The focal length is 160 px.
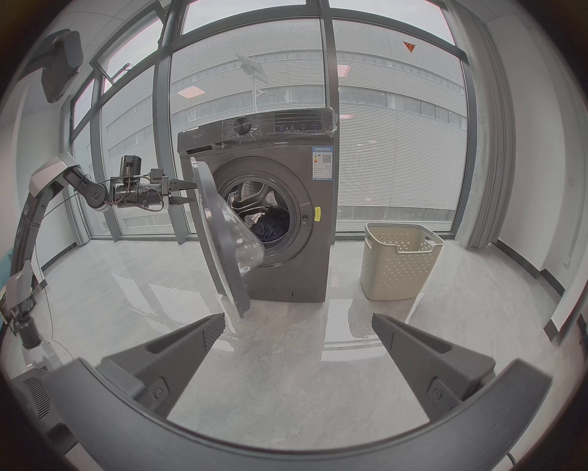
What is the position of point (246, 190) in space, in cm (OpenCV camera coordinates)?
(-17.6, -16.5, 56.8)

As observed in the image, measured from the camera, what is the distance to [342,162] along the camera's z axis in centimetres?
112.8

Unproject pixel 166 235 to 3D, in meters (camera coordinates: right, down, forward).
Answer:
(-1.494, -0.001, 1.554)

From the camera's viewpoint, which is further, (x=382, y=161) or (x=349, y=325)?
(x=382, y=161)

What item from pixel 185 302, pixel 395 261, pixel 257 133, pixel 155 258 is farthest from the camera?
pixel 155 258

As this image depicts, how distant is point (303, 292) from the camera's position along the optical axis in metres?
0.739

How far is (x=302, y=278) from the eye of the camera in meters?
0.699

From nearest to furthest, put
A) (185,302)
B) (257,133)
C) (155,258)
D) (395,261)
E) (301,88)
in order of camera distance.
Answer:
(257,133), (395,261), (185,302), (301,88), (155,258)

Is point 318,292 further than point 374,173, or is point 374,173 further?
point 374,173

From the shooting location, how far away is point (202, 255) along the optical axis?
1236mm

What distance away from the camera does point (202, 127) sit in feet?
1.496

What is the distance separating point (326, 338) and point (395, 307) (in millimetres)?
402

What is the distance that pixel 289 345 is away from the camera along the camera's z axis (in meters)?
0.576

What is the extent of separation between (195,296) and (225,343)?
390 millimetres

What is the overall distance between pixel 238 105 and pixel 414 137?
1.451 metres

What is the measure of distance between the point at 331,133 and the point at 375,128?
893 millimetres

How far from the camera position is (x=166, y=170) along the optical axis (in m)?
1.149

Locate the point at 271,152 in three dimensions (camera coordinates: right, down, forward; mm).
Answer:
(-75, -270, 483)

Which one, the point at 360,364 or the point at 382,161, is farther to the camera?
the point at 382,161

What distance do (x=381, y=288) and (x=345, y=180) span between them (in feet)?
2.780

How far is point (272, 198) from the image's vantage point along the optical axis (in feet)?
1.940

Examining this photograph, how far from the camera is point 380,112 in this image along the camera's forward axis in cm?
93.3

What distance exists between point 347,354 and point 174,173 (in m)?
1.871
